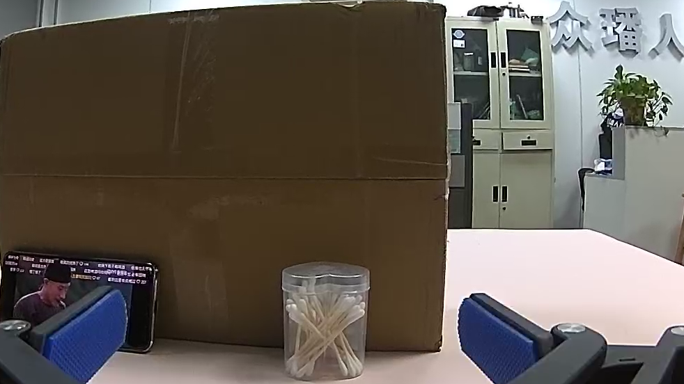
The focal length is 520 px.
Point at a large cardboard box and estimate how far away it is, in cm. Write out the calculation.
Position in the image: (232, 146)
Opposite edges: (221, 10), (221, 342)
Span in pixels = 342 - 10 = 332 px
Actual span ≈ 28.1 cm
Depth = focal length × actual span / span in pixels = 520 × 28.1 / 332 = 44.0 cm
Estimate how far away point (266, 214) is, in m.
0.41
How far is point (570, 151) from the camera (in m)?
3.69
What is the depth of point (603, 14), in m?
3.62
